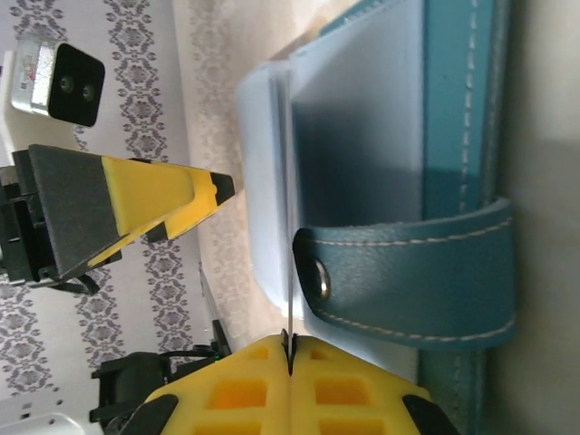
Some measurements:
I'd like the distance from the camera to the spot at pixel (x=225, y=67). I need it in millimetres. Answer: Estimated at 261 millimetres.
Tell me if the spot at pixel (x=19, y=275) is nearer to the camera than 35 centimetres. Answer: Yep.
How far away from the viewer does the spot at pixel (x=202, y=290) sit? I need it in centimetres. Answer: Roughly 72.3 centimetres.
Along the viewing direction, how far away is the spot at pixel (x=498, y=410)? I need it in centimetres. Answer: 6.9 centimetres from the camera.
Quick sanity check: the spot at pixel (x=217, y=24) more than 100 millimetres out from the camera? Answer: Yep.
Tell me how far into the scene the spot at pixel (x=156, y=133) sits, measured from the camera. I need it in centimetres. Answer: Looks like 64.9 centimetres.
